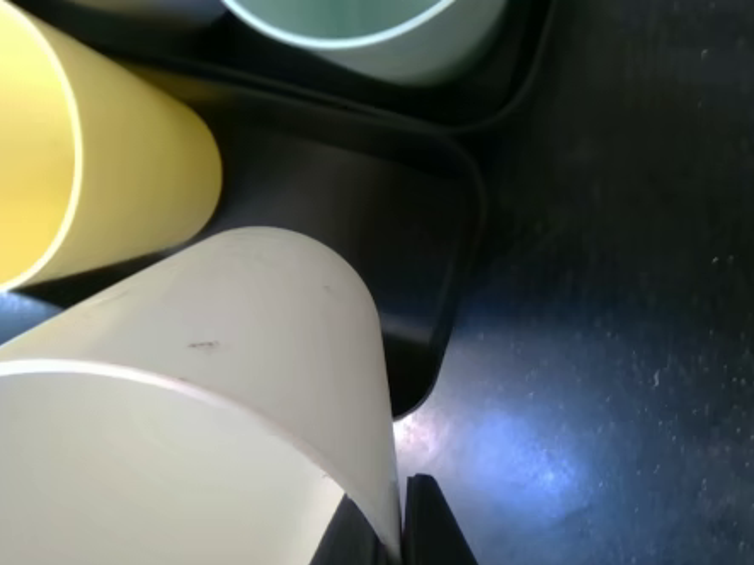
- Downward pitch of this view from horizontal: 74 degrees
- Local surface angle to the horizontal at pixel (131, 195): 83 degrees
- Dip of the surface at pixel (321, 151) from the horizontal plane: 2 degrees
